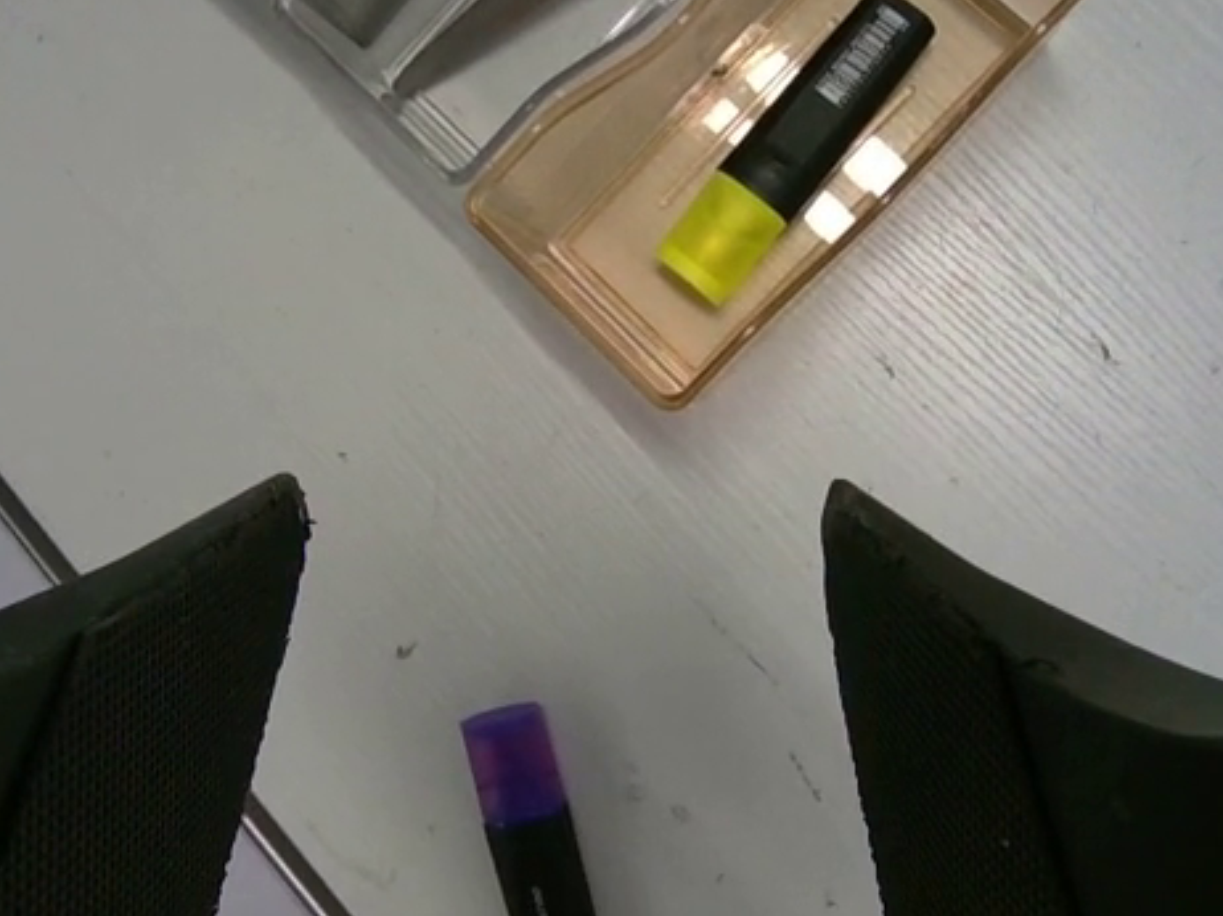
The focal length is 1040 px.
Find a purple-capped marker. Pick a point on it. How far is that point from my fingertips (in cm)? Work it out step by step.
Where the fingertips would meet: pixel (560, 502), depth ≈ 14.9 cm
Purple-capped marker: pixel (512, 755), depth ≈ 31.6 cm
Ahead = object depth - fingertip depth = 31.6 - 14.9 = 16.7 cm
Right of the fingertips ≈ -2.2 cm
Down from the fingertips ≈ 9.6 cm
Total distance = sqrt(ahead^2 + right^2 + down^2) = sqrt(16.7^2 + (-2.2)^2 + 9.6^2) = 19.4 cm
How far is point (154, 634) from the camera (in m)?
0.10
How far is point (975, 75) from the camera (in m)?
0.31
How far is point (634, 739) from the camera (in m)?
0.32
